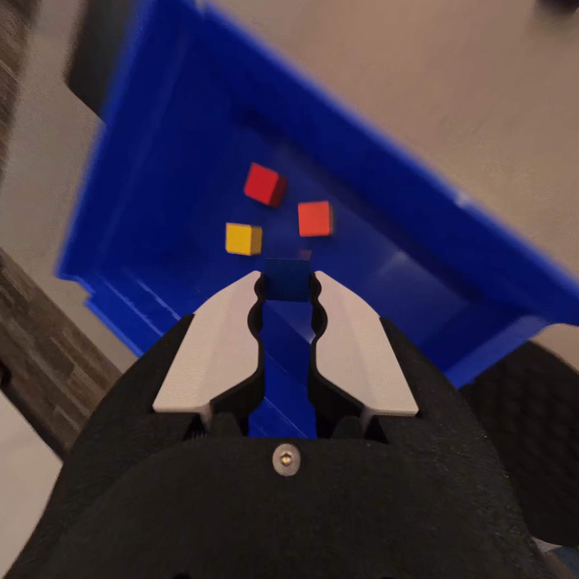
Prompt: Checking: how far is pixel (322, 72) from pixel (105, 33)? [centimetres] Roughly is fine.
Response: Around 24 cm.

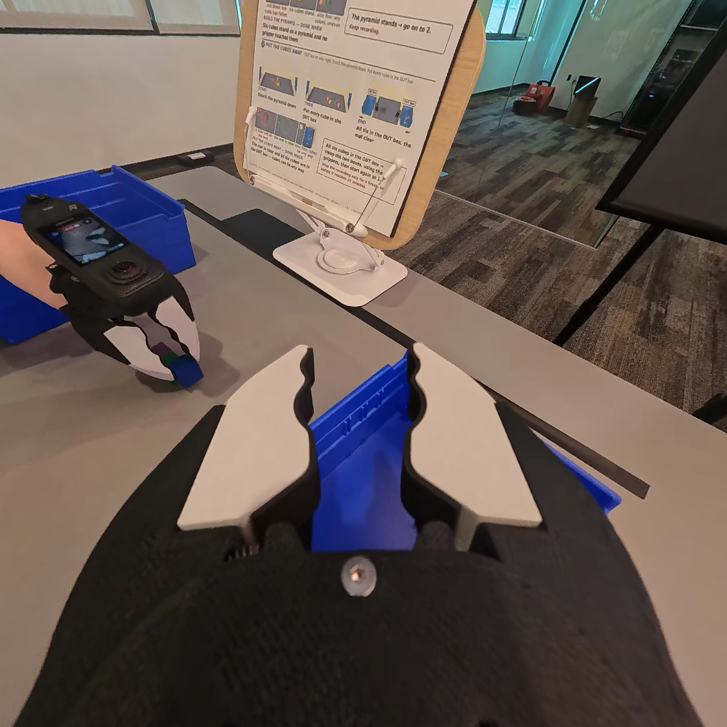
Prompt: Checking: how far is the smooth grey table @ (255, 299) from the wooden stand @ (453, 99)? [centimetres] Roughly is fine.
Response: Around 37 cm.

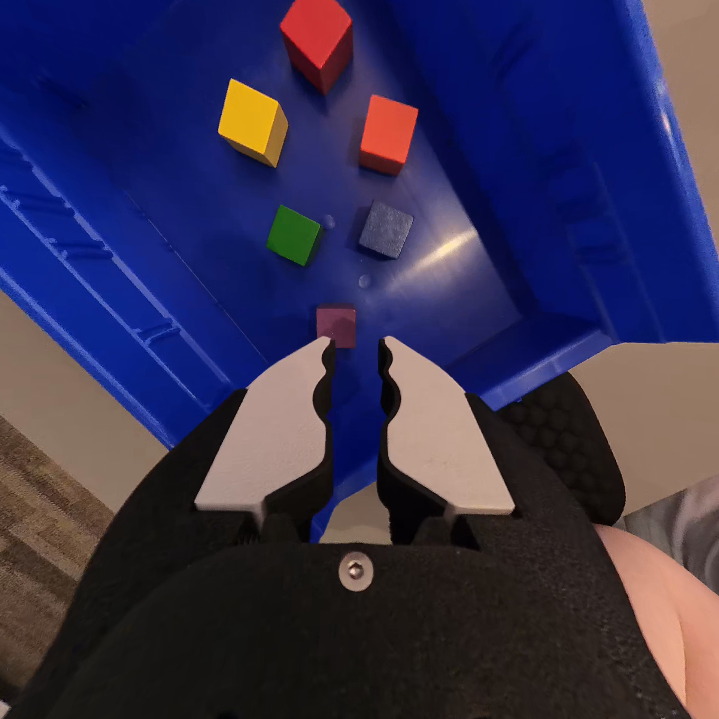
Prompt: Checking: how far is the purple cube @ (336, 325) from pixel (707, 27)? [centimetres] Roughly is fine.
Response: Around 26 cm.

